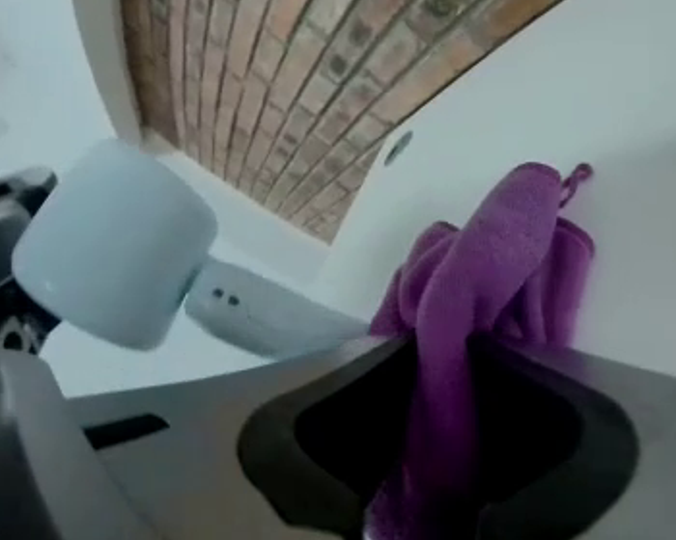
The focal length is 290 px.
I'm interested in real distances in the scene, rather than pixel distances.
How far is point [259, 267] to point [539, 373]? Answer: 121.6 centimetres
Point [414, 126] vs point [539, 373], which is nearer the lens? Answer: point [539, 373]
Is point [342, 365] more than 4 centimetres from where the picture was taken? Answer: yes
I want to know how far point [259, 267] is from the camera. Answer: 122.8 centimetres
is point [315, 122] closer than 20 centimetres to the camera Answer: no
Camera distance of point [398, 99]? Answer: 41.6 centimetres
From this vantage point, how far off is point [584, 188]? Answer: 10.5 centimetres
